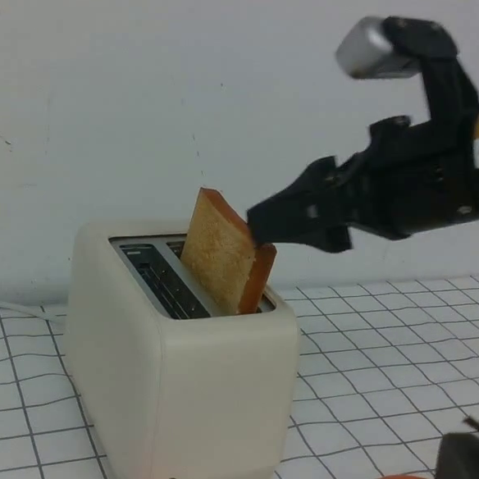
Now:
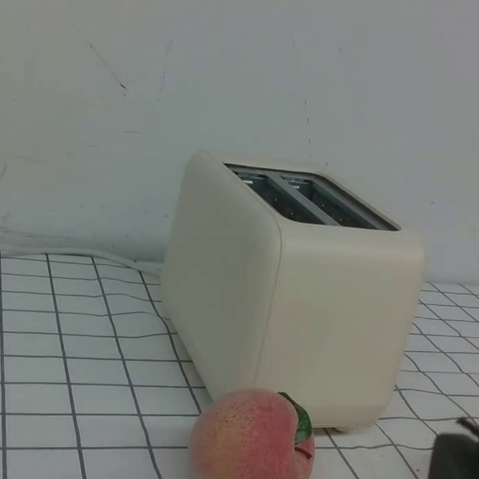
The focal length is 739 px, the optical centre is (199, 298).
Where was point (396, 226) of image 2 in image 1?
[273, 303]
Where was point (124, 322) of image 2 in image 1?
[31, 388]
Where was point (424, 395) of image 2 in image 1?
[320, 427]
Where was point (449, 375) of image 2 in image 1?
[344, 398]
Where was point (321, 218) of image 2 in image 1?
[201, 302]
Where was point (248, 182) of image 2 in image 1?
[135, 256]
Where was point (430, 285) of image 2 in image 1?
[331, 289]
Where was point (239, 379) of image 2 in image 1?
[137, 465]
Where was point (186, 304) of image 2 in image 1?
[87, 378]
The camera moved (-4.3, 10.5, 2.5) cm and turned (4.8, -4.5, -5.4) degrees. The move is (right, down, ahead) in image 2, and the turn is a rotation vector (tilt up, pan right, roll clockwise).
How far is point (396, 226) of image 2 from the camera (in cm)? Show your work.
Match in image 1: (273, 303)
Lens distortion: small
Without the rotation = (273, 303) rotated by (-4.8, 4.5, 5.4) degrees = (329, 375)
Parallax in y = 375 − 226 = 149 px
Pixels from centre = 375 − 298 = 77 px
Depth = (focal length × move down − pixels from centre × move ahead) ÷ parallax = (739 × 10.5 − 77 × 2.5) ÷ 149 = (7759.5 − 192.5) ÷ 149 = 7567 ÷ 149 = 50.8 cm
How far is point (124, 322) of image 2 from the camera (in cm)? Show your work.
Match in image 1: (31, 388)
Lens distortion: small
Without the rotation = (31, 388) rotated by (-4.8, 4.5, 5.4) degrees = (79, 436)
Parallax in y = 436 − 322 = 114 px
Pixels from centre = 436 − 298 = 138 px
Depth = (focal length × move down − pixels from centre × move ahead) ÷ parallax = (739 × 10.5 − 138 × 2.5) ÷ 114 = (7759.5 − 345) ÷ 114 = 7414.5 ÷ 114 = 65.0 cm
